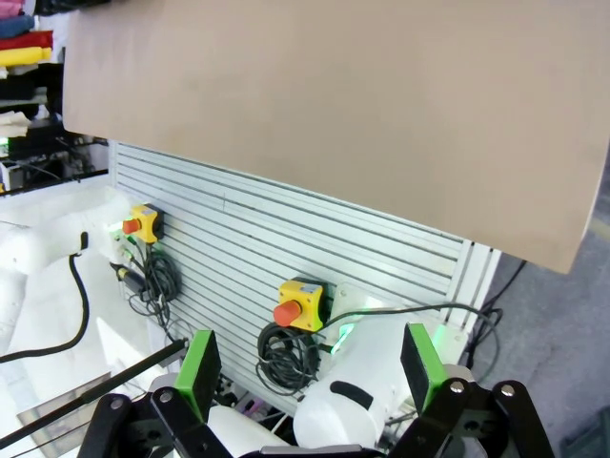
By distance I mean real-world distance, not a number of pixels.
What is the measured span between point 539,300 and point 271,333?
0.981 metres

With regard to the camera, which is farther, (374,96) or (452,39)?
(374,96)

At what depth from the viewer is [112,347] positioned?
1068 mm

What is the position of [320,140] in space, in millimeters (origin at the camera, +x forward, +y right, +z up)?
(413, 20, 116)

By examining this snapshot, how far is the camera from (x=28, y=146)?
6.989 feet

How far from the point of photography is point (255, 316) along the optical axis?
768mm

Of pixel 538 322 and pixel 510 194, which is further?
pixel 538 322

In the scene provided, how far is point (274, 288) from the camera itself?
71.1cm

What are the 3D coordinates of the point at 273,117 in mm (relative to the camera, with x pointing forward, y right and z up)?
(439, -41, 155)

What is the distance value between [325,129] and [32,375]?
7.749ft

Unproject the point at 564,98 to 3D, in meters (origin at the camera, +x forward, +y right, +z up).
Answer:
(0.252, 0.255, 0.134)

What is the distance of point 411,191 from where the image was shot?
370 mm

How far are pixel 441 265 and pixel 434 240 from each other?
0.041 meters

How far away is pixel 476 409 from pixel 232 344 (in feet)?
2.710

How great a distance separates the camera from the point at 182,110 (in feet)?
1.730

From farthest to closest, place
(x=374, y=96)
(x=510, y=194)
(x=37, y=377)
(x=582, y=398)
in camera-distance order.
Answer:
(x=37, y=377) → (x=582, y=398) → (x=374, y=96) → (x=510, y=194)

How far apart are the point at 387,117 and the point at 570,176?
20.8 cm

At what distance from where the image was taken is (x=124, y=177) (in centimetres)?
92.4

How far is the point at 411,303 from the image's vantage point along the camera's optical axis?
54.9 centimetres

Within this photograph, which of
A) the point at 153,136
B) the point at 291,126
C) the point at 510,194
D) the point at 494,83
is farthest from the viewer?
the point at 153,136

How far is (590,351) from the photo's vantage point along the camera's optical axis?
959mm

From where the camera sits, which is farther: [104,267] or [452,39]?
[104,267]

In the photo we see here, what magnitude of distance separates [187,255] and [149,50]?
499 mm
